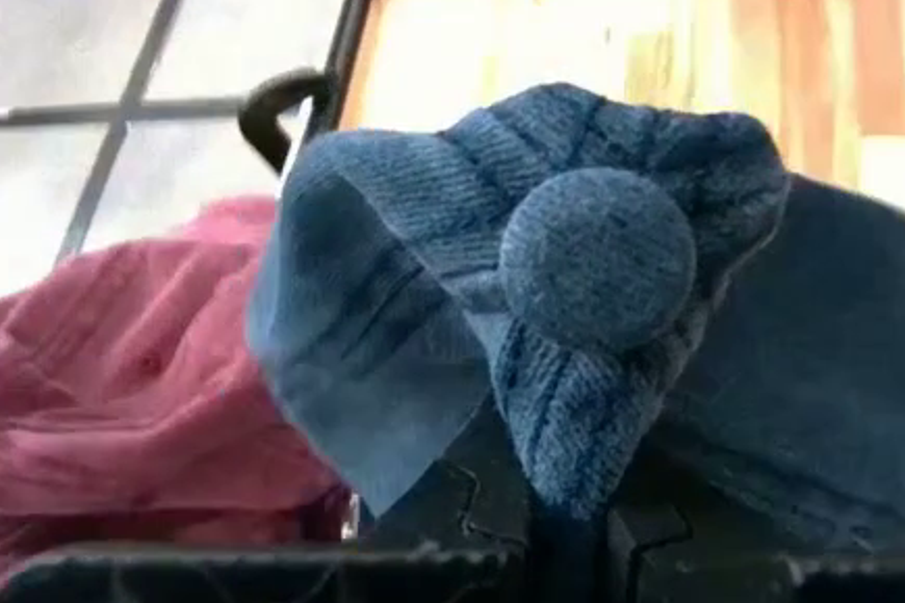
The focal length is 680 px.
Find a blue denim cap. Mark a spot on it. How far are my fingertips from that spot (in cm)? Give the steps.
Where the fingertips would meet: at (541, 421), depth ≈ 11.0 cm
Blue denim cap: at (504, 256), depth ≈ 7.5 cm
Ahead = object depth - fingertip depth = 7.5 - 11.0 = -3.5 cm
Right of the fingertips ≈ -0.7 cm
Down from the fingertips ≈ -2.4 cm
Straight-line distance = sqrt(ahead^2 + right^2 + down^2) = sqrt((-3.5)^2 + (-0.7)^2 + (-2.4)^2) = 4.3 cm
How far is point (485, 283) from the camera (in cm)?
7.9
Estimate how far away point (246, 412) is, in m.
0.213
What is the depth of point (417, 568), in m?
0.035
